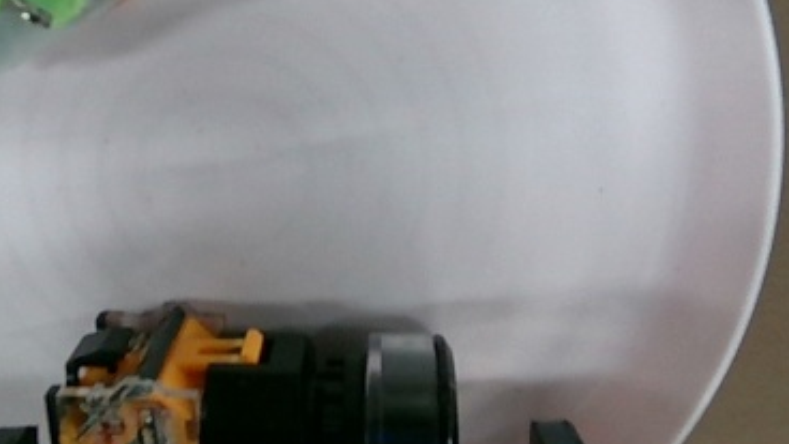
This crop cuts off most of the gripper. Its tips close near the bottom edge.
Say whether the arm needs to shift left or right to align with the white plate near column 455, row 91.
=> Right.
